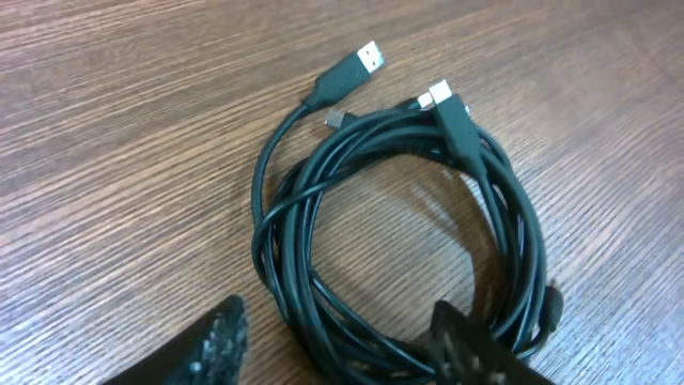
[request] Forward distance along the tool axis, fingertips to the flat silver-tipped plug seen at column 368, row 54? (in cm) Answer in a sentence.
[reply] Measured along the approach axis, the fingertips are short of the flat silver-tipped plug seen at column 368, row 54 by 11.2 cm.
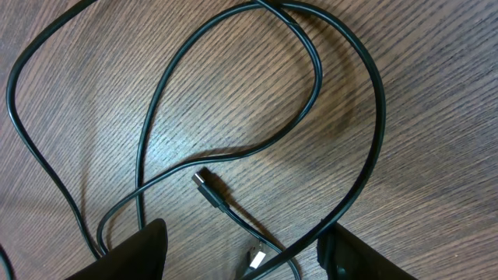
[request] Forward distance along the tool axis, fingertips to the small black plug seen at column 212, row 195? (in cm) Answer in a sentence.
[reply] Measured along the approach axis, the fingertips are short of the small black plug seen at column 212, row 195 by 4.6 cm.
